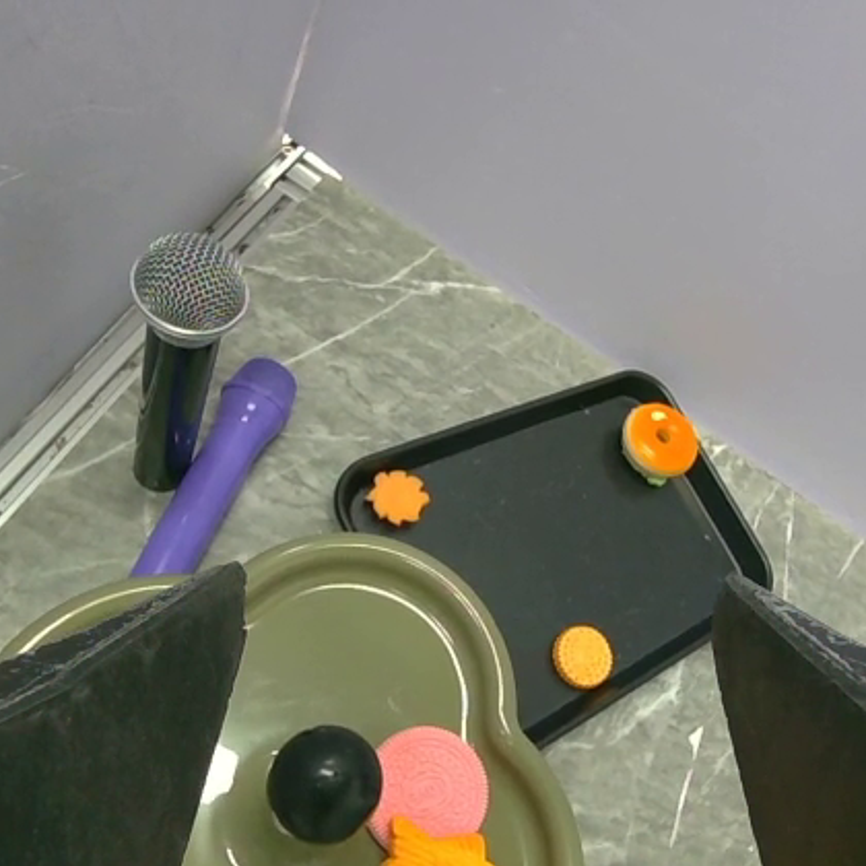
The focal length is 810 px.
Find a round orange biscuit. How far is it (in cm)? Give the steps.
Location: (582, 652)
Edges: (560, 635), (606, 680)
Size in the image = sqrt((606 - 560)^2 + (680 - 635)^2) = 64 px
Real size: about 4.9 cm
Distance from the camera = focal length * real size / size in the image = 810 * 4.9 / 64 = 62.0 cm
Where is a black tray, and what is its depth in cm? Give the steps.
Location: (541, 516)
Edges: (479, 419), (647, 676)
Size in the image = sqrt((647 - 479)^2 + (676 - 419)^2) = 307 px
Real size: about 24.4 cm
Distance from the camera = focal length * real size / size in the image = 810 * 24.4 / 307 = 64.4 cm
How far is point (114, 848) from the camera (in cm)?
10.1
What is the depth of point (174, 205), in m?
0.577
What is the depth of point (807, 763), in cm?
10.1
